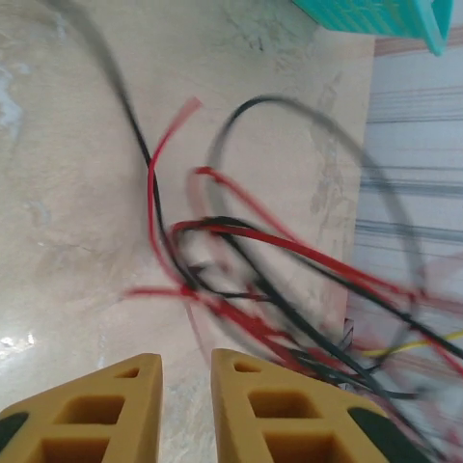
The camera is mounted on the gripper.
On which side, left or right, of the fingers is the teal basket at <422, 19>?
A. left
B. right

B

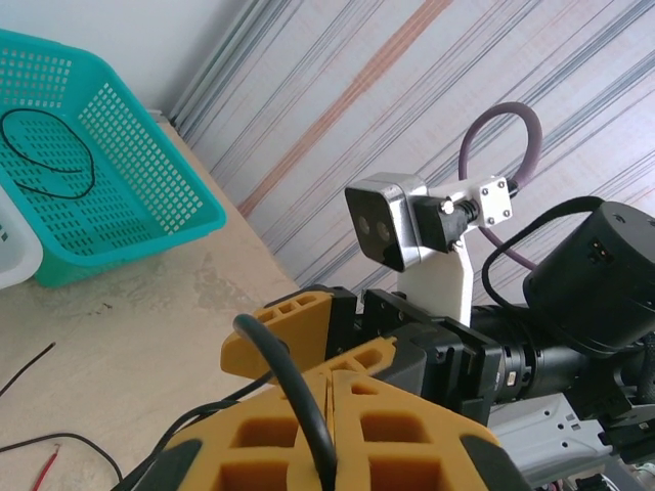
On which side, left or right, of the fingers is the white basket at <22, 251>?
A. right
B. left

B

